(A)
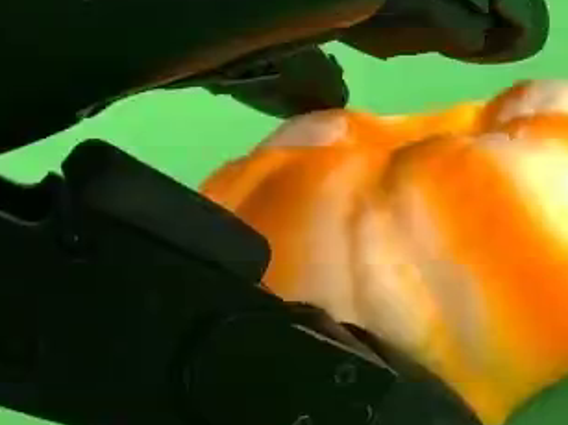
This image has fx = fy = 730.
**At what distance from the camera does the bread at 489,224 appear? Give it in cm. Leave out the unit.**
11.6

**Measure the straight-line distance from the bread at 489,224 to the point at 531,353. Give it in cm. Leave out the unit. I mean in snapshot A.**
2.2

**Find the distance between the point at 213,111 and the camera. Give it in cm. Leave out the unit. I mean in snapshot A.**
30.8

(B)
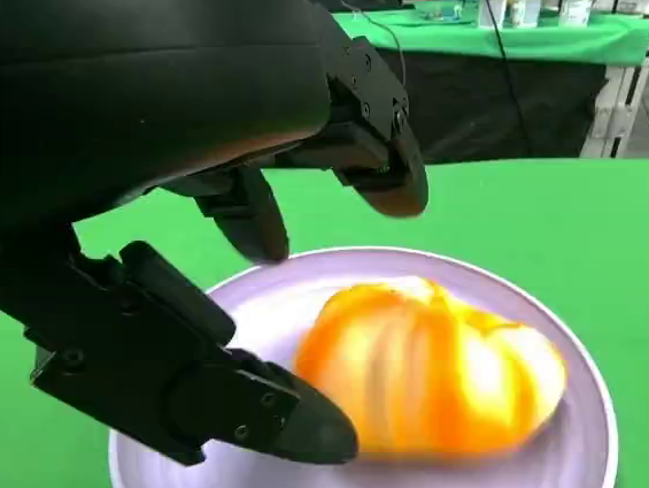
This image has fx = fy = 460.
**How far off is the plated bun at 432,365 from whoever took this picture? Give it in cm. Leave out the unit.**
16.2

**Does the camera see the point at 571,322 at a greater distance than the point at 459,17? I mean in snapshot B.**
No.

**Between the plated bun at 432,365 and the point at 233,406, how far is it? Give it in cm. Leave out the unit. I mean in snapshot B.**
8.4

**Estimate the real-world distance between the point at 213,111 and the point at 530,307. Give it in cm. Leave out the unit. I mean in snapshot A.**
21.4

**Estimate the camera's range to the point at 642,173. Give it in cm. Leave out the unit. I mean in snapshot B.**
40.9

